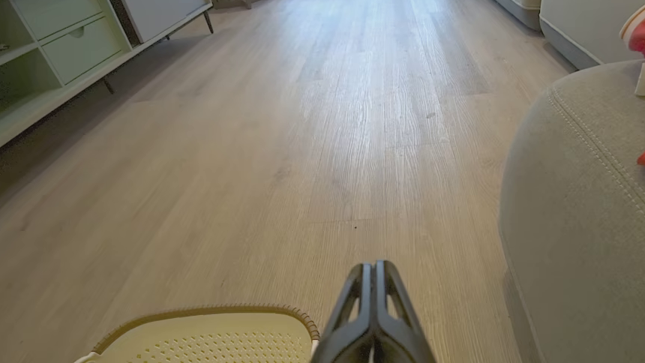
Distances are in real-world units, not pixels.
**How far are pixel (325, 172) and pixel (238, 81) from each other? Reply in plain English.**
The 3D distance between pixel (325, 172) and pixel (238, 81) comes to 0.96 m.

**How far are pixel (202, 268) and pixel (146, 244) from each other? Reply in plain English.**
The 3D distance between pixel (202, 268) and pixel (146, 244) comes to 0.20 m.

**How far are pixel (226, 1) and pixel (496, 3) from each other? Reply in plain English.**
The 3D distance between pixel (226, 1) and pixel (496, 3) comes to 2.31 m.

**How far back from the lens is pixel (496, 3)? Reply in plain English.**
Seen from the camera, pixel (496, 3) lies at a depth of 2.08 m.

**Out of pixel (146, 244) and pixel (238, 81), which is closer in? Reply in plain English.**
Comparing how far pixel (146, 244) and pixel (238, 81) are from the camera, the nearer is pixel (146, 244).

